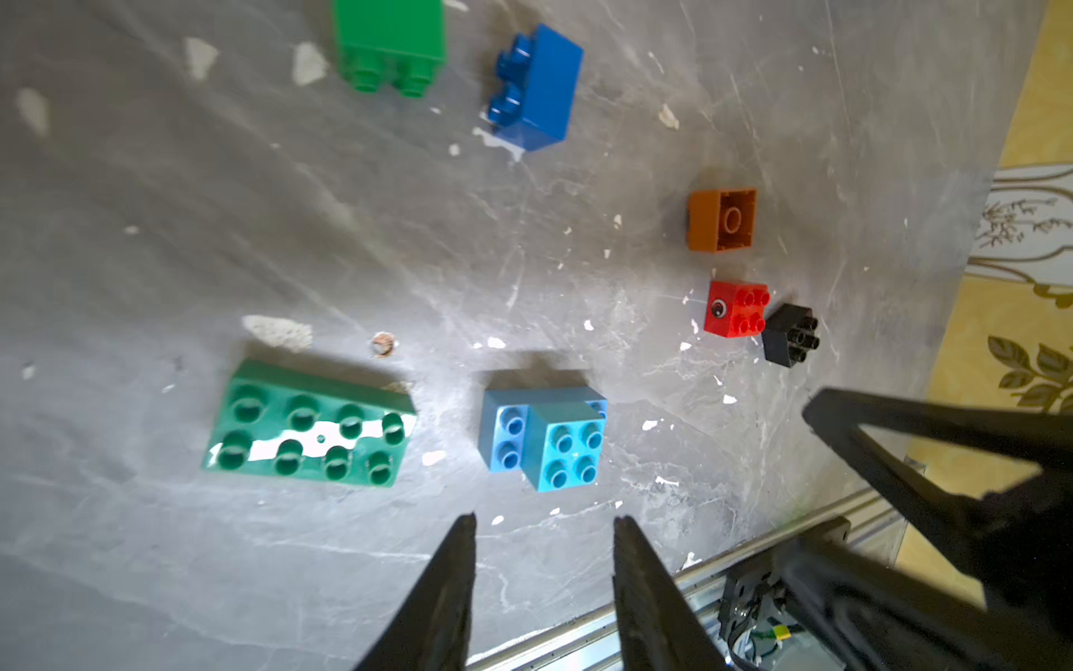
Q: Does moving the orange brick @ column 721, row 211 to where the green brick @ column 299, row 425 is mean moving it farther from the camera or closer to the camera?
A: closer
Q: For the blue square brick @ column 538, row 71, the stationary target, which direction must the green brick @ column 299, row 425 be moved horizontally in the image?
A: right
Q: For a robot that picked up the green brick @ column 299, row 425, which way would it carry it to reach the orange brick @ column 721, row 211, left or right in the frame?
A: right
Q: Up or down: where is the green brick @ column 299, row 425 in the image relative to the orange brick @ column 721, row 211?
A: down
Q: To place the blue square brick @ column 538, row 71 at the green brick @ column 299, row 425, would a person move it down or up in the picture?
A: down
Q: Compared with 3.4 inches, is the orange brick @ column 721, row 211 narrower? Return a boolean.
A: True
Q: Thinking about the blue square brick @ column 538, row 71, would the orange brick @ column 721, row 211 need to go farther away from the camera or closer to the camera to end up in the same spot?
A: closer
